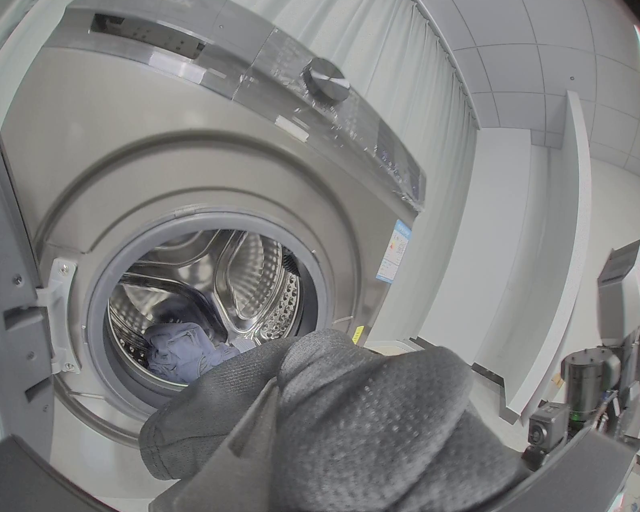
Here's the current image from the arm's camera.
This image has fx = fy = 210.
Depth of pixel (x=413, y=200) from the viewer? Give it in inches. Seen from the camera, pixel (x=413, y=200) lies at a depth of 14.2 in.
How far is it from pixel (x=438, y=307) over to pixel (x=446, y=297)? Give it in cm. The direct distance between pixel (x=438, y=307) and pixel (x=446, y=297) works out to 14.6 cm.
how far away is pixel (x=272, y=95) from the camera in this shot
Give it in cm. From where the picture was taken, pixel (x=272, y=95) is about 17.7 cm away.
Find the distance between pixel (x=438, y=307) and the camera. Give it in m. The depth of pixel (x=438, y=307) is 2.177 m.
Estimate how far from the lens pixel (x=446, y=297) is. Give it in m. The distance between the lens and pixel (x=446, y=297) is 2.157 m.
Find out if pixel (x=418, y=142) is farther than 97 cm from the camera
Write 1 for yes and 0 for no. 1
